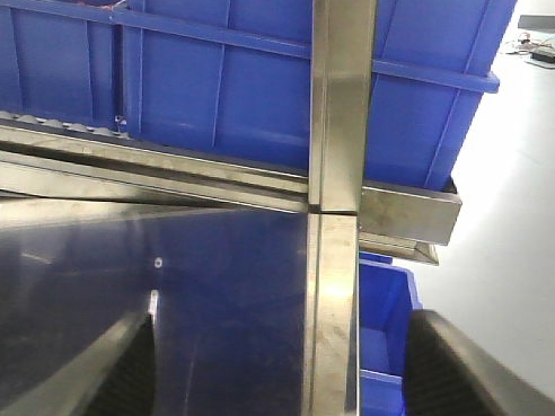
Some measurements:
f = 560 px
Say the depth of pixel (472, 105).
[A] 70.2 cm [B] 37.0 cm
[A] 70.2 cm

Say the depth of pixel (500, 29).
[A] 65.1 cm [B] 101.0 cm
[A] 65.1 cm

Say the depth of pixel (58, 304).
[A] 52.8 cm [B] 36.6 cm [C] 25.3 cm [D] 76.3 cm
[A] 52.8 cm

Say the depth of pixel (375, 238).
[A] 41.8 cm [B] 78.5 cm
[B] 78.5 cm

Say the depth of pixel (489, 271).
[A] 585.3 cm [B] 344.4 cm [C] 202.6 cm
[C] 202.6 cm

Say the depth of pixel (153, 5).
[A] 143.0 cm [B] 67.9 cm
[B] 67.9 cm

